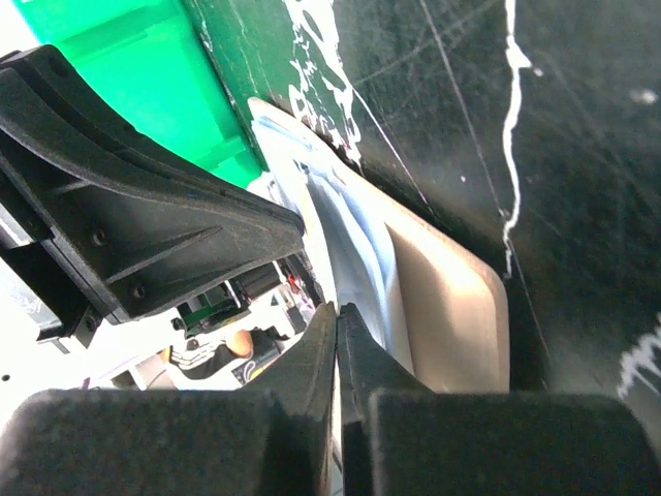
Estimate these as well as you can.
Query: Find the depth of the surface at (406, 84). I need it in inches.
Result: It's about 3.2 inches away.
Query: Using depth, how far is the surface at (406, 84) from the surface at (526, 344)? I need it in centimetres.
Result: Just about 5.6 centimetres.
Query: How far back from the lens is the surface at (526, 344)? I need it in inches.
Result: Depth: 3.5 inches.
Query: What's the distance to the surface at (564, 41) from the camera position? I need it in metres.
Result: The surface at (564, 41) sits about 0.046 metres away.
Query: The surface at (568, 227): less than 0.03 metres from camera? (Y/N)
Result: N
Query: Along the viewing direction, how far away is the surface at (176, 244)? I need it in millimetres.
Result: Around 181 millimetres.
